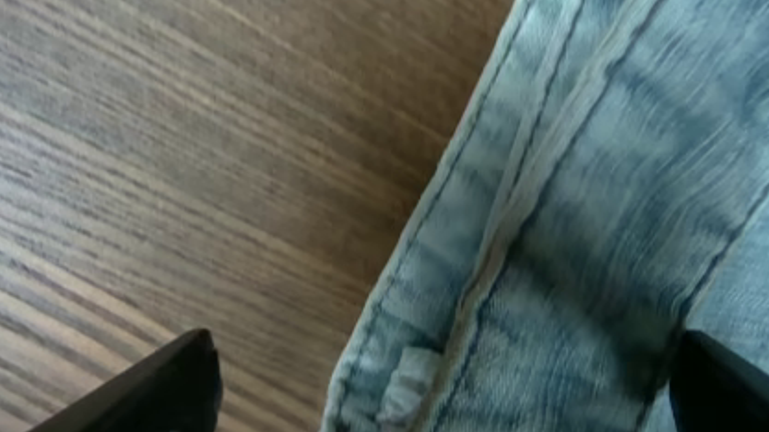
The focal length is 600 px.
Relative to the camera, the denim at column 738, row 167 sits at a depth of 13 centimeters.
The off-center distance of the denim at column 738, row 167 from the gripper centerline is 6 centimeters to the right.
In this camera frame, the fingers aim at the denim at column 738, row 167 once they move up.
